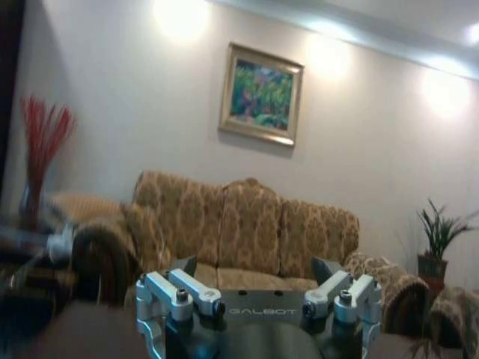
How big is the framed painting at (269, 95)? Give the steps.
True size ≈ 76.3 cm
Edges: (224, 89), (300, 99)
Apparent size = √((300 - 224)² + (99 - 89)²) = 77 px
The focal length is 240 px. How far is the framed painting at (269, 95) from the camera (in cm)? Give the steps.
Distance = focal length × true size / apparent size = 240 × 76.3 / 77 = 237.8 cm
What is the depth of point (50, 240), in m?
1.47
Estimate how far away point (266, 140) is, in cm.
241.4
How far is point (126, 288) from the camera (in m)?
1.36
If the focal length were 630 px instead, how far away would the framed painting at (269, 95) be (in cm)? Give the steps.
Distance = focal length × true size / apparent size = 630 × 76.3 / 77 = 624.3 cm
